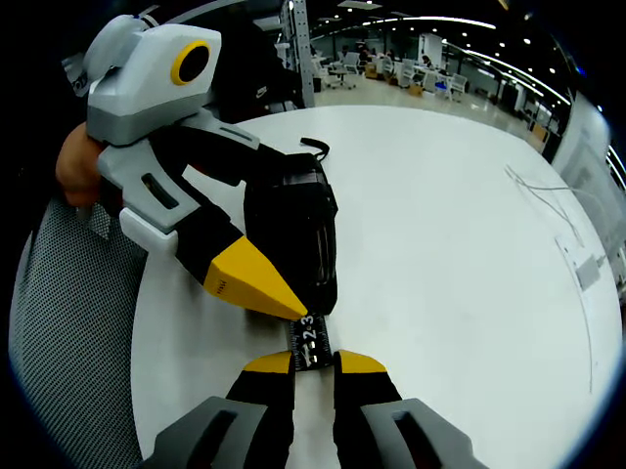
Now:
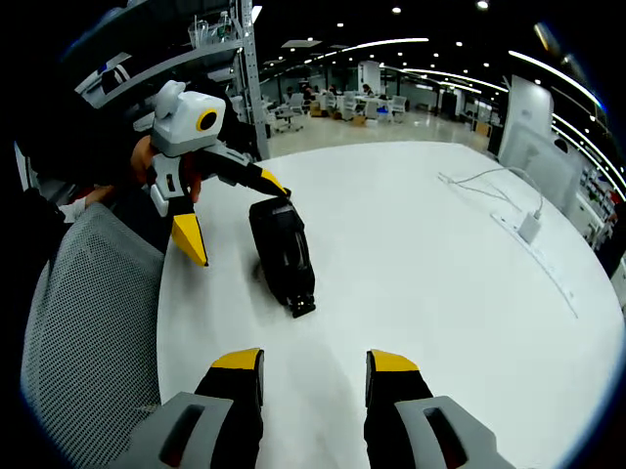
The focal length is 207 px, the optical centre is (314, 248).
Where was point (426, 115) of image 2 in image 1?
[485, 101]
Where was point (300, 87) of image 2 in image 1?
[357, 47]
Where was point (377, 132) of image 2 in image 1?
[433, 105]
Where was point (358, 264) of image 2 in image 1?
[399, 272]
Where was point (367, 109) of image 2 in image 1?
[425, 81]
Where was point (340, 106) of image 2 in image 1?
[397, 73]
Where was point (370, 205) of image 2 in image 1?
[427, 186]
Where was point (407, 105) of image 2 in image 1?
[467, 86]
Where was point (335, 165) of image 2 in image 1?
[387, 126]
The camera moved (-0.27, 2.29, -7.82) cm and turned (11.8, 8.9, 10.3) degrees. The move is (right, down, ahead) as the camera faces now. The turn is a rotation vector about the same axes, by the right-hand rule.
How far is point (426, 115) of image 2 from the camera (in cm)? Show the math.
Same point in image 1: (485, 101)
Lens distortion: too large to triangulate
Estimated depth ≈ 402.0 cm
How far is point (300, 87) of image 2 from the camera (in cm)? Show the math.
Same point in image 1: (357, 47)
Lens distortion: too large to triangulate
Estimated depth ≈ 408.3 cm
